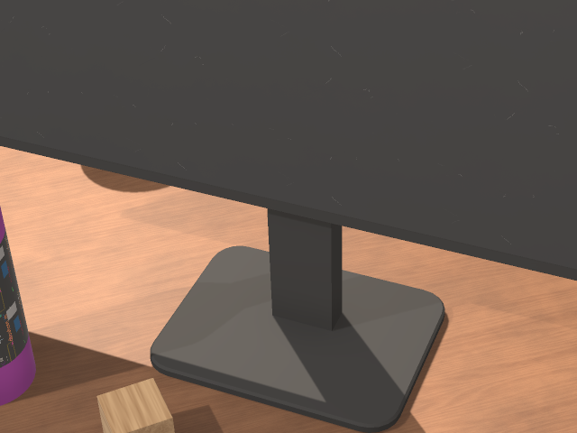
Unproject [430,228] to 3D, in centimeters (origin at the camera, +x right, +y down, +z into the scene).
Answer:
(10.6, 0.9, 91.1)

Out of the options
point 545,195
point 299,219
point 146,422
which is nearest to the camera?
point 545,195

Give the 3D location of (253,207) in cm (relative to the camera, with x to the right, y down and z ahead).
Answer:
(-3.4, -0.8, 118.6)

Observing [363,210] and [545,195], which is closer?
[545,195]

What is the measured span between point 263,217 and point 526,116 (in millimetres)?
404

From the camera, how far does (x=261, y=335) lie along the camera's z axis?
1.032 meters

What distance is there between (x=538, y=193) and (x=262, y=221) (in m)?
0.374

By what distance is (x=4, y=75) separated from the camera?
99.0cm

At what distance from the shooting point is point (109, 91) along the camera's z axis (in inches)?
37.60

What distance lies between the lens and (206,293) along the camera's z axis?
3.527ft

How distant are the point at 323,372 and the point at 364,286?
111 mm

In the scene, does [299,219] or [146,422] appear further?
[299,219]

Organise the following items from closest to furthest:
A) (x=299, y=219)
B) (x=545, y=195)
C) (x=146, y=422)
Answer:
1. (x=545, y=195)
2. (x=146, y=422)
3. (x=299, y=219)

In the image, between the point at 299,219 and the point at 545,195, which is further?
the point at 299,219

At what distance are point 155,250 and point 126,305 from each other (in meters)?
0.078

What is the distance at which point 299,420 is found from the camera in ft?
3.176

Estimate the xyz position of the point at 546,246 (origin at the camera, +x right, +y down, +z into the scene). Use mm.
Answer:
(187, 22, 878)

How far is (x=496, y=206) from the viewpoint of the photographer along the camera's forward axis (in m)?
0.874

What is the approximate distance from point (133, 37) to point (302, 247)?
0.714 feet

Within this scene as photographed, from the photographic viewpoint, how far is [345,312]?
1.051m

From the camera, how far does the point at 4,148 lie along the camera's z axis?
1.278 meters

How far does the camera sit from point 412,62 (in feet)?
2.723

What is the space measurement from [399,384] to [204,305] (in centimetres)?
19.2
